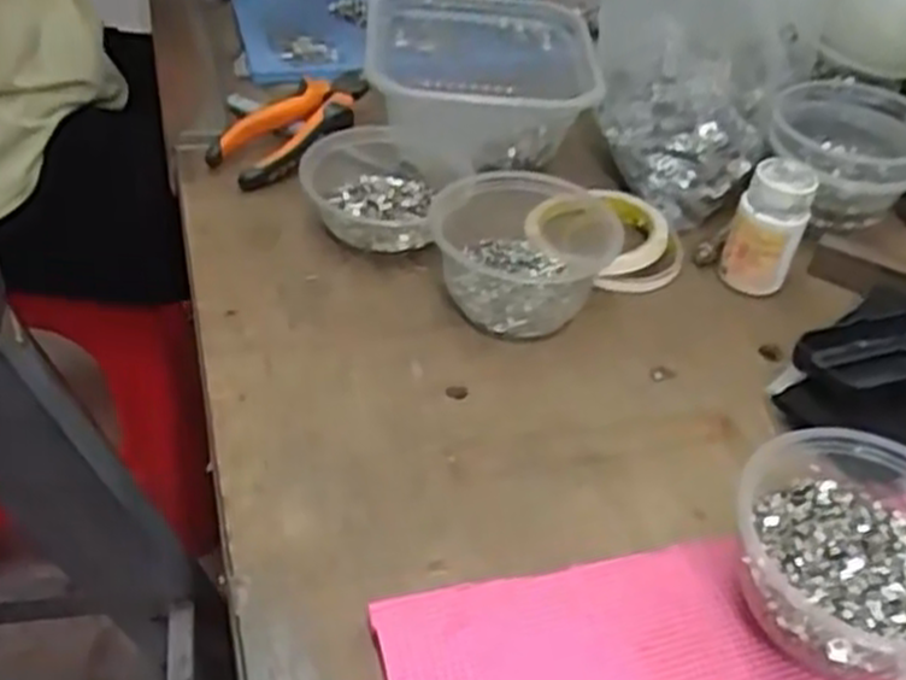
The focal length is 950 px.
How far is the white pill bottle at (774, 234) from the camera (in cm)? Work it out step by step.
Opposite edges: (793, 159), (742, 293)
True span across the view ≈ 9.5 cm
Span in pixels = √((793 - 742)² + (293 - 159)²) = 143 px
Distance = focal length × true span / span in pixels = 950 × 9.5 / 143 = 63.1 cm
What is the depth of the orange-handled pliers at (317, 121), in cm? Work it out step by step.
Opposite edges: (237, 182), (366, 81)
True span across the view ≈ 12.1 cm
Span in pixels = √((366 - 237)² + (182 - 81)²) = 164 px
Distance = focal length × true span / span in pixels = 950 × 12.1 / 164 = 70.1 cm
